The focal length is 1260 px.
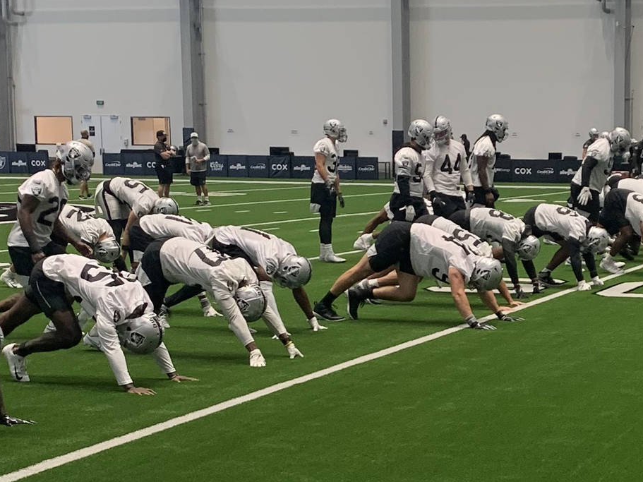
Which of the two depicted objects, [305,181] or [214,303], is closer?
[214,303]

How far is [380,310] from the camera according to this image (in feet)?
44.9

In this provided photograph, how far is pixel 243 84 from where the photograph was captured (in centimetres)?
4726

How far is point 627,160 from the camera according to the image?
28069 mm

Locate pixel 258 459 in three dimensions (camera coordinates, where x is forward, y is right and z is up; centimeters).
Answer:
(743, -37, -129)

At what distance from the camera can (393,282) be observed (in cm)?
1384

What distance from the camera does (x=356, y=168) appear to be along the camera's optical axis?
4461 centimetres

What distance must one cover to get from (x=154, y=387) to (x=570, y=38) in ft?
115

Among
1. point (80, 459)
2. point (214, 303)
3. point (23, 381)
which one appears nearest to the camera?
point (80, 459)

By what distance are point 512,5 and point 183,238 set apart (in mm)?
33799

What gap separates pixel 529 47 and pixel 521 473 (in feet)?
122

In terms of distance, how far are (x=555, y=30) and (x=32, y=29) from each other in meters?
20.5

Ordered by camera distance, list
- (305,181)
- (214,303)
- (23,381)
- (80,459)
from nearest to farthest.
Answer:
(80,459) → (23,381) → (214,303) → (305,181)

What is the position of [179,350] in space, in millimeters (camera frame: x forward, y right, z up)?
(11282, -1270, -979)

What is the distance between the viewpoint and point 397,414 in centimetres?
861

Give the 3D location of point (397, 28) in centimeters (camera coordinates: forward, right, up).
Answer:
(4423, 266, 742)

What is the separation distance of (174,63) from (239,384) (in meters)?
39.2

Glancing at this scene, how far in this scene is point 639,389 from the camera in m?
9.38

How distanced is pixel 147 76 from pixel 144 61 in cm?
60

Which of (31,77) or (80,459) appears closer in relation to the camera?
(80,459)

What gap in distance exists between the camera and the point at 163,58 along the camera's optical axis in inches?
1887

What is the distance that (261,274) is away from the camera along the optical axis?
1161 cm
